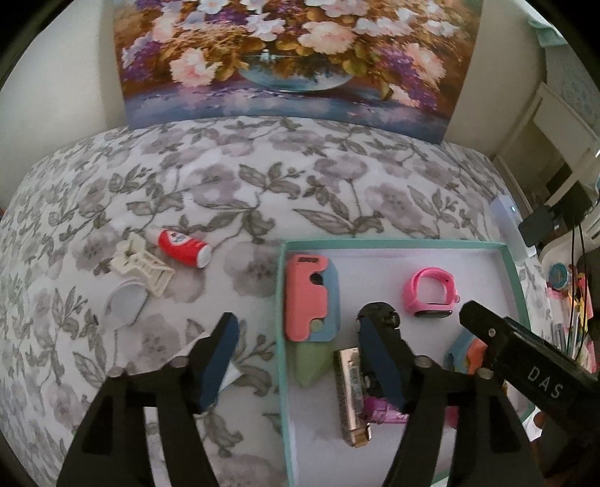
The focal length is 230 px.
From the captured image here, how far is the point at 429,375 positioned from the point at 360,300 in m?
0.13

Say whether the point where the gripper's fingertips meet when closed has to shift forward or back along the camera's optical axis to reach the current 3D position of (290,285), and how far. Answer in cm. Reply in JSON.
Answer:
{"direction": "forward", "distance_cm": 4.8}

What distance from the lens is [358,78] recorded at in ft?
0.87

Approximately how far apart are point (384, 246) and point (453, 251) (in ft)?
0.32

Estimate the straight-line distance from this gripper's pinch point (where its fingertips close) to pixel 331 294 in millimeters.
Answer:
55

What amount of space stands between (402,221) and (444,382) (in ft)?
0.71

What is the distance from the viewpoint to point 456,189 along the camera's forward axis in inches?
11.42

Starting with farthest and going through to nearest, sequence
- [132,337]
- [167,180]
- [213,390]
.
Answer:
[167,180] > [132,337] > [213,390]

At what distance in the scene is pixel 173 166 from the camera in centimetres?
25.8

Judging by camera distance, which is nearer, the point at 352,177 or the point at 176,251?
the point at 176,251

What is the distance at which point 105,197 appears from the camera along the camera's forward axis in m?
0.23

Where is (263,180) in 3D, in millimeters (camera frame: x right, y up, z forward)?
(-42, 89, 253)

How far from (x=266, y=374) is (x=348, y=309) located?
0.290ft

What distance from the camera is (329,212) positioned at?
0.790 ft

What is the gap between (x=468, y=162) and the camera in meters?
0.34

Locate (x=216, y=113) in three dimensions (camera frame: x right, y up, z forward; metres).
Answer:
(-0.139, 0.241, 0.313)

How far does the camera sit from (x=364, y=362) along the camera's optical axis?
0.15 m

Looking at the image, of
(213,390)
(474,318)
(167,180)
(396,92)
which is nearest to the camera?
(213,390)

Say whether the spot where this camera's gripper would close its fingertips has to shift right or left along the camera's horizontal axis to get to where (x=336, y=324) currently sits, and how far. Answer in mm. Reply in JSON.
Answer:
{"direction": "right", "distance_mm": 29}

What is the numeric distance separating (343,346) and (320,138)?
27.6 cm

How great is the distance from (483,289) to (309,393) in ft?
0.77

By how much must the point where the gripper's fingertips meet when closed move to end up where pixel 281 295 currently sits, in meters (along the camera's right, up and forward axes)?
(-0.013, 0.006, 0.042)

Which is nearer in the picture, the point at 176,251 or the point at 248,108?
the point at 176,251

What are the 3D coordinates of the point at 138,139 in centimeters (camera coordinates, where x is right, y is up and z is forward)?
(-27.9, 20.6, 28.9)

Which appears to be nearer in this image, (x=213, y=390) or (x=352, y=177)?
(x=213, y=390)

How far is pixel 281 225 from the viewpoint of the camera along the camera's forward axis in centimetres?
22.7

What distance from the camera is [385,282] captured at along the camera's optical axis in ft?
0.68
